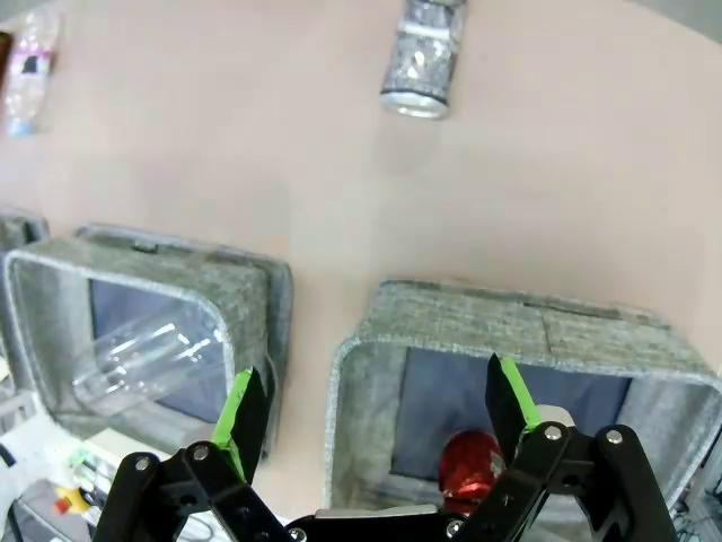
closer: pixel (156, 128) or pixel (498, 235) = Pixel (498, 235)
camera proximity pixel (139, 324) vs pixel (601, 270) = Pixel (601, 270)
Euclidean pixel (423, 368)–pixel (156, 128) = 35 cm
